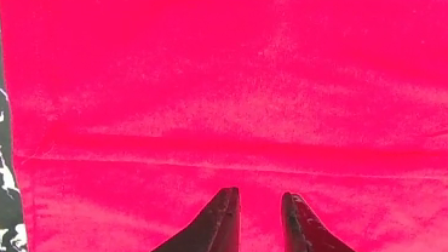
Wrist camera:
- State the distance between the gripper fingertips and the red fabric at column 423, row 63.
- roughly 5 inches
